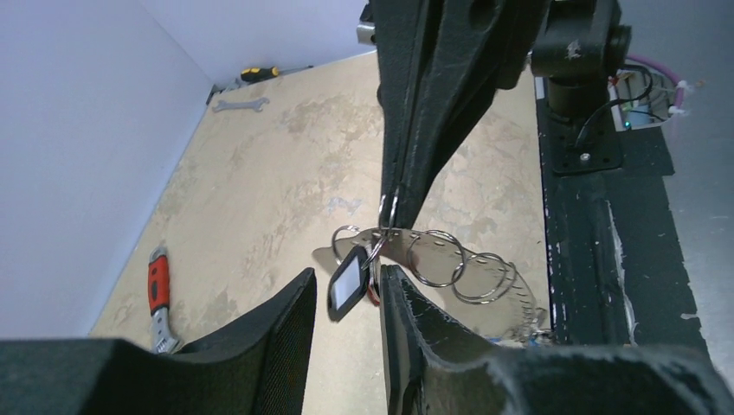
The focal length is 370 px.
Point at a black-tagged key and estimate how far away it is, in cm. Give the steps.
Position in the image: (350, 278)
Opposite edges: (334, 274), (365, 295)
Apparent size = √((365 - 334)² + (295 - 274)²) = 37 px
Actual size ≈ 1.5 cm
Distance = focal length × actual size / apparent size = 370 × 1.5 / 37 = 15.0 cm
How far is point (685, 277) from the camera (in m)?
0.325
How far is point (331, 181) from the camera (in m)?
0.575
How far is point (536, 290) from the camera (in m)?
0.376
